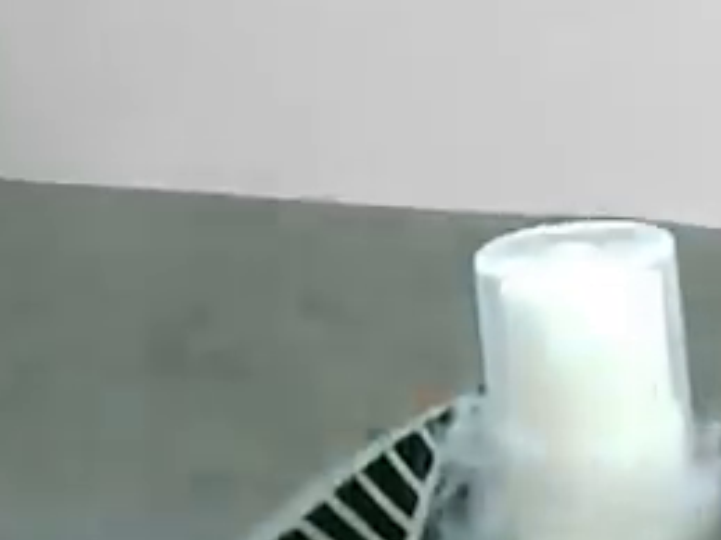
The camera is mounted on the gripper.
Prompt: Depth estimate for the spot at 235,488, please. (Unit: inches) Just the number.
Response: 17.1

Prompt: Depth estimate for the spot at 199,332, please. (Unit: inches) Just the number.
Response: 19.3

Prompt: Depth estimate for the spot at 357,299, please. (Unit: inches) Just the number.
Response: 20.1

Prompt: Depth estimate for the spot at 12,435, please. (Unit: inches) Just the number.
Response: 17.5

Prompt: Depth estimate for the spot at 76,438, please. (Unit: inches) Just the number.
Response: 17.6

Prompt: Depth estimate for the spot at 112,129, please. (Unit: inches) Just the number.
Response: 22.8

